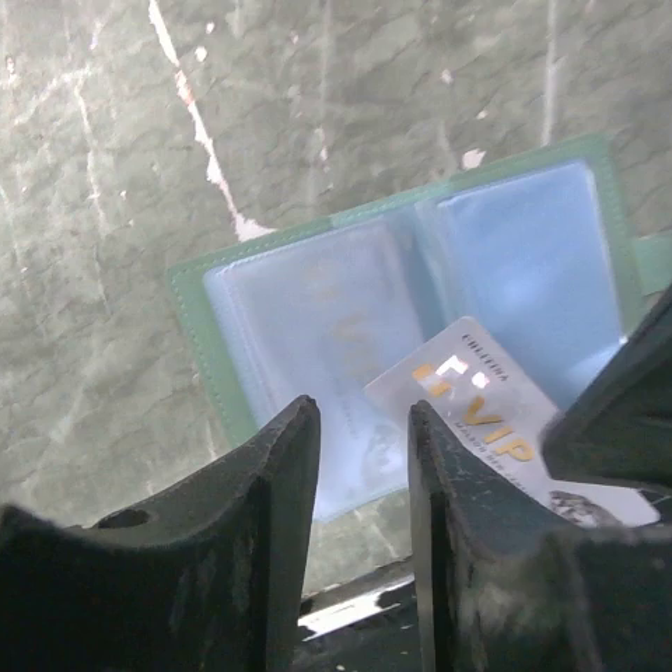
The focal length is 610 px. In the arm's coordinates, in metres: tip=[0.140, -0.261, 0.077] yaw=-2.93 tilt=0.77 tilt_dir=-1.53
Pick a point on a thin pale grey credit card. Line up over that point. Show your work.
Thin pale grey credit card: pixel (461, 371)
Going straight down, the gripper lands at: (343, 370)
Offset right in the image ≈ 0.036 m
Offset up in the image ≈ 0.002 m
Image right, in the arm's axes = (cos(yaw), sin(yaw)) = (cos(-2.93), sin(-2.93)) = (-0.978, -0.210)
Image up, in the arm's axes = (-sin(yaw), cos(yaw)) = (0.210, -0.978)
Move = offset right × image right + offset up × image up = 0.036 × (-0.978, -0.210) + 0.002 × (0.210, -0.978) = (-0.035, -0.010) m
Target = tip + move = (0.140, -0.261) + (-0.035, -0.010) = (0.105, -0.271) m
Distance to move = √((-0.035)² + (-0.010)²) = 0.036 m
Lined up before moving (within 0.02 m)? 0.036 ≥ 0.02, so no
